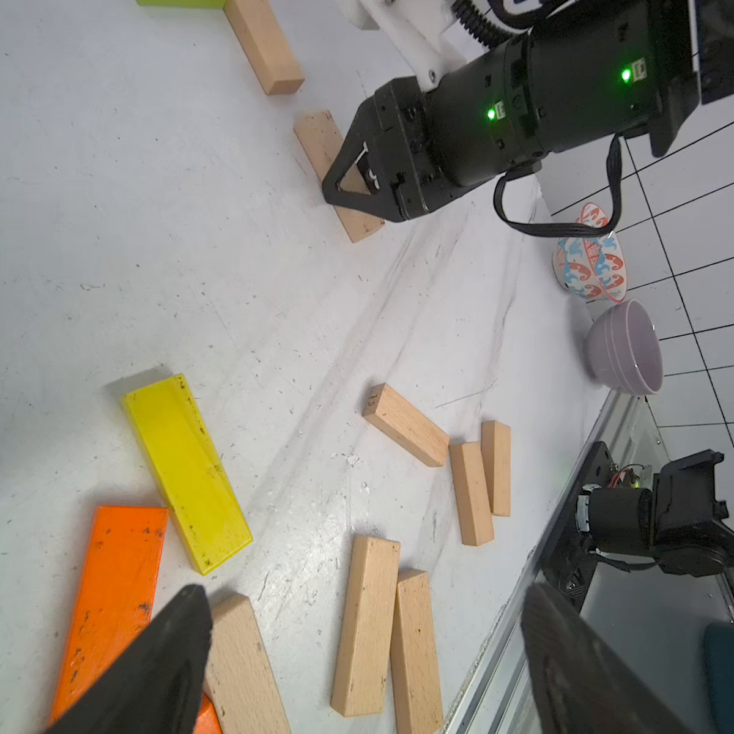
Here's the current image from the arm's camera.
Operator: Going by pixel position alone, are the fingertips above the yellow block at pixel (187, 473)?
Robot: No.
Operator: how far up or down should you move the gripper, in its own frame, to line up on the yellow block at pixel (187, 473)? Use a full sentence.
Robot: The TCP, moving up or down in the tool frame to center on the yellow block at pixel (187, 473), needs to go 4.5 centimeters down.
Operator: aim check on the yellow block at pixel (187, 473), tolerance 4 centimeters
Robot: No
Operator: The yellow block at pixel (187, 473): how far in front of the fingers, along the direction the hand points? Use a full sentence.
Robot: The approach depth from the fingertips to the yellow block at pixel (187, 473) is about 9.4 centimeters.
